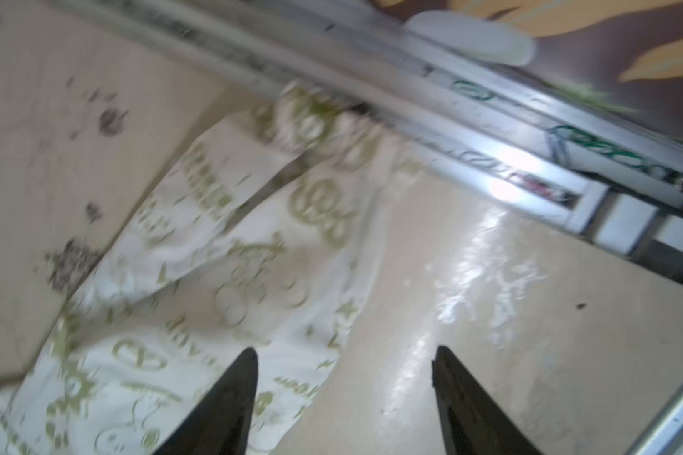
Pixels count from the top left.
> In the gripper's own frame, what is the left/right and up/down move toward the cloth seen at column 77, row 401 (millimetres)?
left 195 mm and down 123 mm
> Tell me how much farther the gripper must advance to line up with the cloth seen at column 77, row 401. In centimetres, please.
5.8 cm
